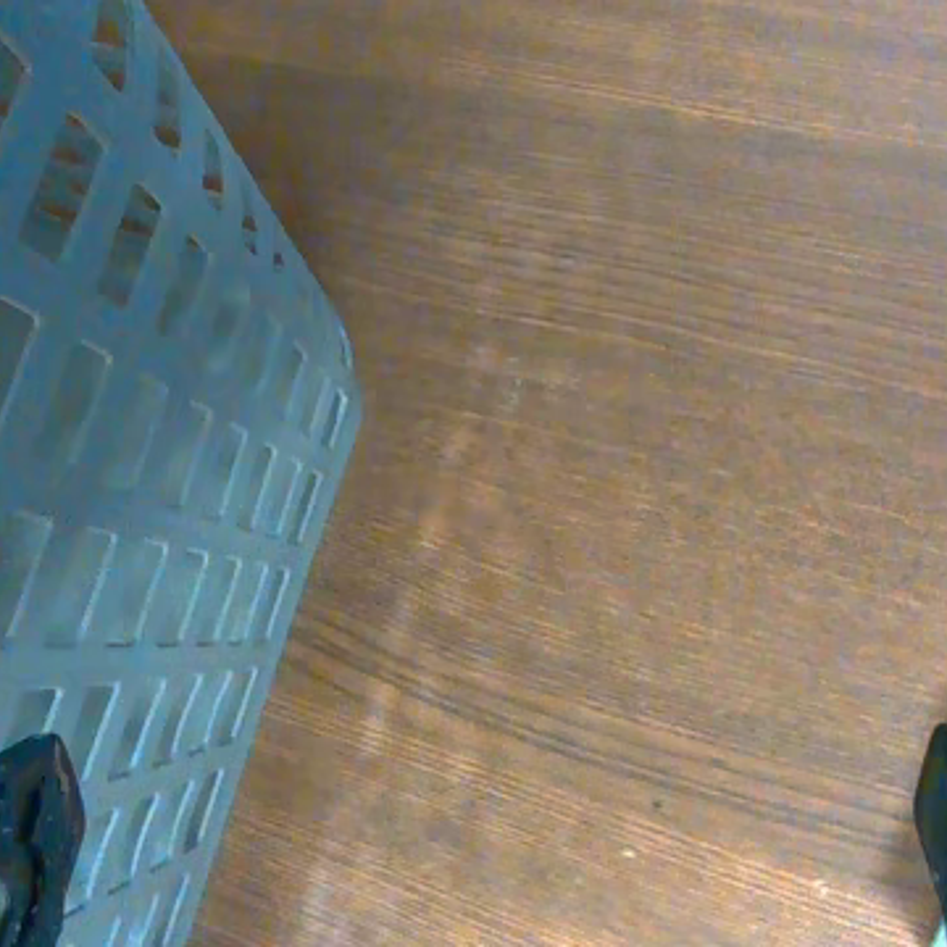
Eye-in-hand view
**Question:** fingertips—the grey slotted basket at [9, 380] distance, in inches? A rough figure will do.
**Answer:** I'd put it at 5 inches.

